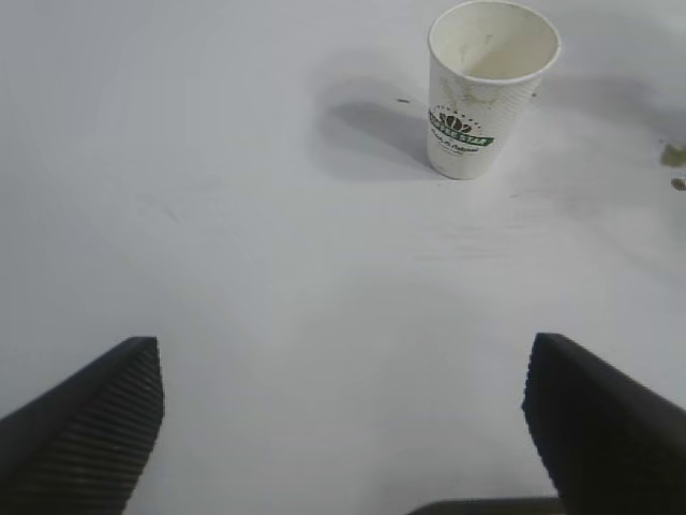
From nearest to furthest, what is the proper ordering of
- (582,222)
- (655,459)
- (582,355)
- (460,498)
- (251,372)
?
1. (655,459)
2. (582,355)
3. (460,498)
4. (251,372)
5. (582,222)

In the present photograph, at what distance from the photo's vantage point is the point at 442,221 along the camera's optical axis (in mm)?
434

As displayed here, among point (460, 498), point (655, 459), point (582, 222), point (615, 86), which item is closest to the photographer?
point (655, 459)

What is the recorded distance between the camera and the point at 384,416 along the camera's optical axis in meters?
0.350

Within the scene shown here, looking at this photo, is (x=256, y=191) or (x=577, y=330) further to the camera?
(x=256, y=191)

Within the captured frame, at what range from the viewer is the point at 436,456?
13.24 inches

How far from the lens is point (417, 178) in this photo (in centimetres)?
45.9

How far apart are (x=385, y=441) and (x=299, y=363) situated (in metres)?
0.075

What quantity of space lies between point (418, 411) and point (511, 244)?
0.495 ft

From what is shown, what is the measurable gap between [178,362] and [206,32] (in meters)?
0.347

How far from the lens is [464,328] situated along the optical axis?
0.383 m

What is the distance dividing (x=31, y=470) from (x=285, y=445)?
28.3cm

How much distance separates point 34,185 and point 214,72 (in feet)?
0.614

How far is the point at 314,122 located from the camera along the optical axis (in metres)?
0.493

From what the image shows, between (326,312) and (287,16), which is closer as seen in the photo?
(326,312)

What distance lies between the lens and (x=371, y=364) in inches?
14.52

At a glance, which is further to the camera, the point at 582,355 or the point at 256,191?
the point at 256,191

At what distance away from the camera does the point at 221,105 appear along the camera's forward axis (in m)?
0.502

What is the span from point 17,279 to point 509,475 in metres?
0.361

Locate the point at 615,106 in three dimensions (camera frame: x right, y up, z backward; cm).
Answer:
(24.2, 12.4, -50.7)

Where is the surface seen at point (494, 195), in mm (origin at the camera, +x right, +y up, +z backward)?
(118, 38, -449)

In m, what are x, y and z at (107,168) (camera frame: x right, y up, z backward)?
(-0.200, 0.061, -0.461)

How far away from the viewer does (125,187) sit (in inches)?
17.75
